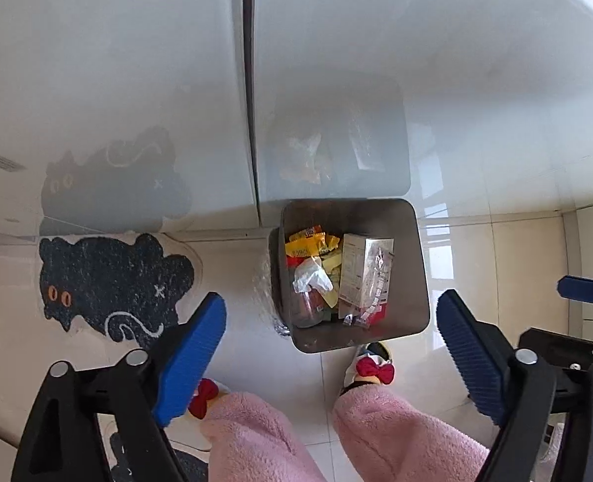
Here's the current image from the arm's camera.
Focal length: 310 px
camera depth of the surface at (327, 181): 0.321 metres
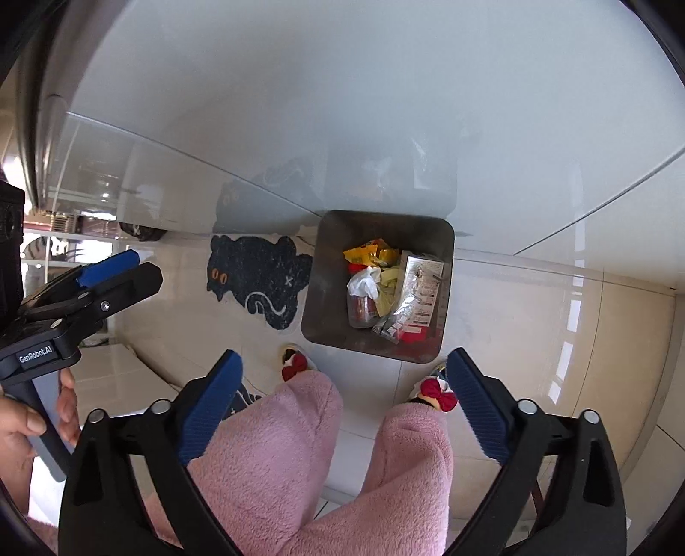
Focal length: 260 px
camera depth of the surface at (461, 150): 0.150 metres
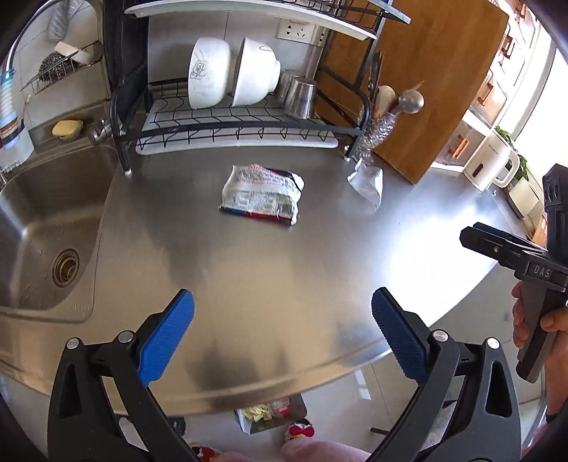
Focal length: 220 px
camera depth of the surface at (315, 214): 0.311 metres
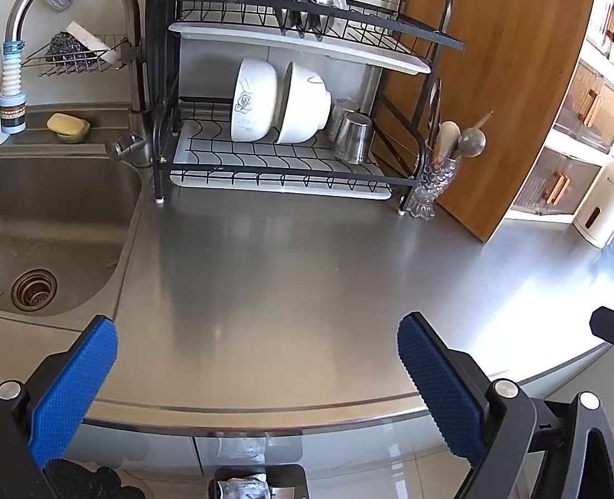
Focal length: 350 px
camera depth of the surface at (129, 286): 0.379 metres
